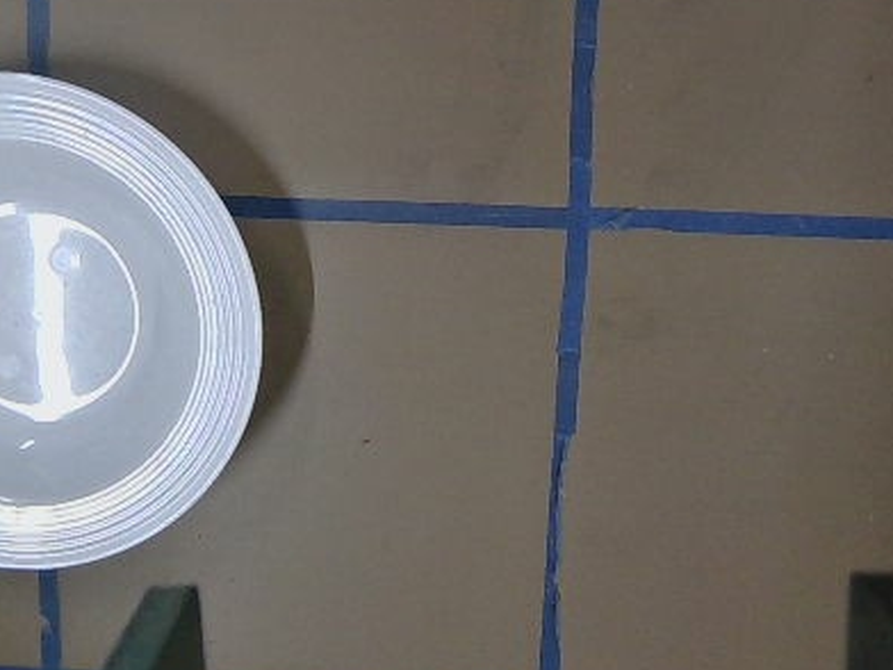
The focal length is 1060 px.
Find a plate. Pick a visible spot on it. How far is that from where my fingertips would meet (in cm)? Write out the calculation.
Where the fingertips would meet: pixel (517, 602), depth ≈ 16.0 cm
Plate: pixel (12, 322), depth ≈ 49.0 cm
Forward = object depth - fingertip depth = 49.0 - 16.0 = 33.0 cm
Right of the fingertips ≈ -20.9 cm
Down from the fingertips ≈ -1.1 cm
Distance = sqrt(forward^2 + right^2 + down^2) = sqrt(33.0^2 + (-20.9)^2 + (-1.1)^2) = 39.1 cm
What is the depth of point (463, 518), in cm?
50.4
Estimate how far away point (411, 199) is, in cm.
48.0
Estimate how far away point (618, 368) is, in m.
0.489
